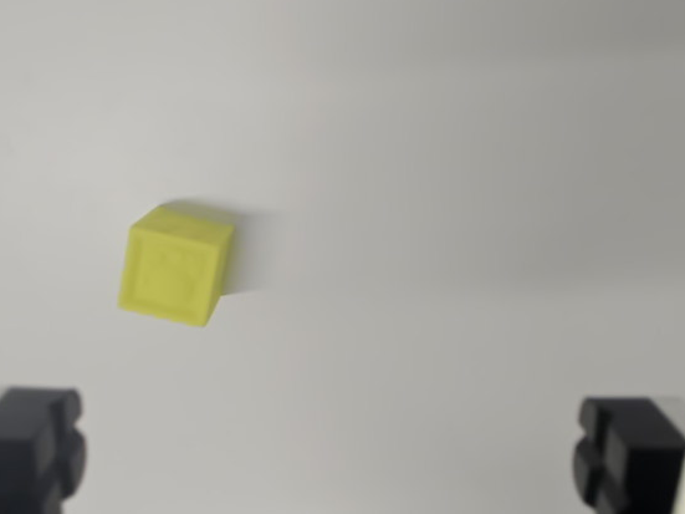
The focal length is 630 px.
> Tell me how far into the scene point <496, 508> sits, measured from the camera. Measure in cm.
49 cm
> Tell me how far into the scene point <236, 187> sits, measured from the camera. Measure in cm.
42 cm
> Tell me how far into the scene point <331, 45> sits, measured from the camera. Measure in cm.
39 cm
> Tell me how far into the scene point <18, 23> sits, measured from the camera. Measure in cm.
39 cm
> Tell me how far into the scene point <435, 91> sits, measured from the camera. Measure in cm.
39 cm
> Tell me how far into the scene point <463, 132> sits, measured from the camera. Measure in cm.
40 cm
> Camera distance of point <648, 91> (cm)?
39 cm
> Point <496, 508> and point <463, 132>: distance (cm)?
29 cm
